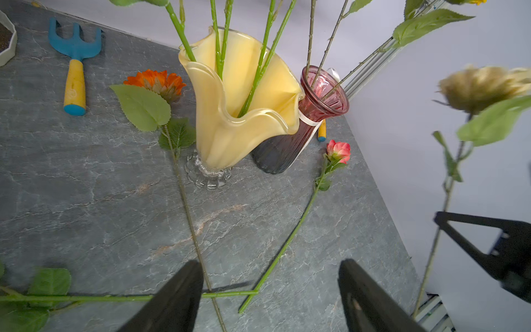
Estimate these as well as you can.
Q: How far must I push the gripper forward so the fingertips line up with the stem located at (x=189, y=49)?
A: 5.4 in
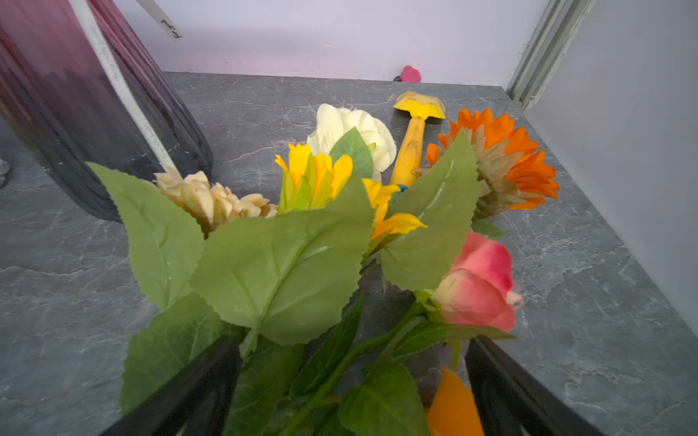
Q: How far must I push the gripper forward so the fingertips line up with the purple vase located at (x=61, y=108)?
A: 3.3 in
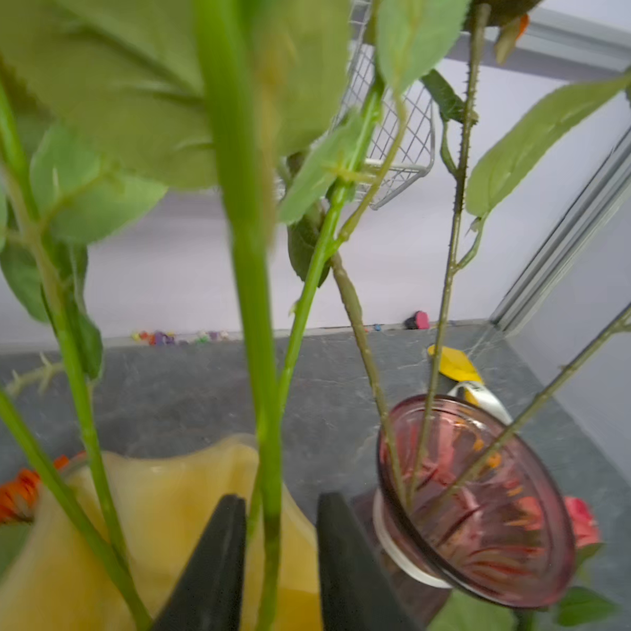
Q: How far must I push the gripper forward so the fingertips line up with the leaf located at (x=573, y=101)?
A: 4.6 in
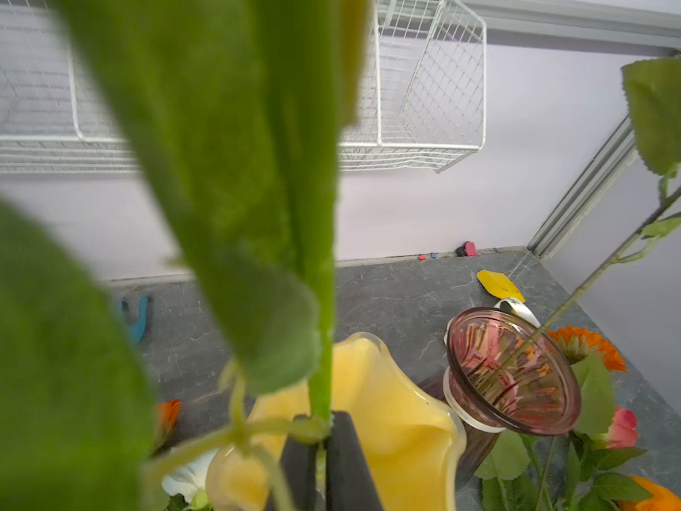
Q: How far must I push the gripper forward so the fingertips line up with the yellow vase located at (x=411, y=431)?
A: 2.8 in
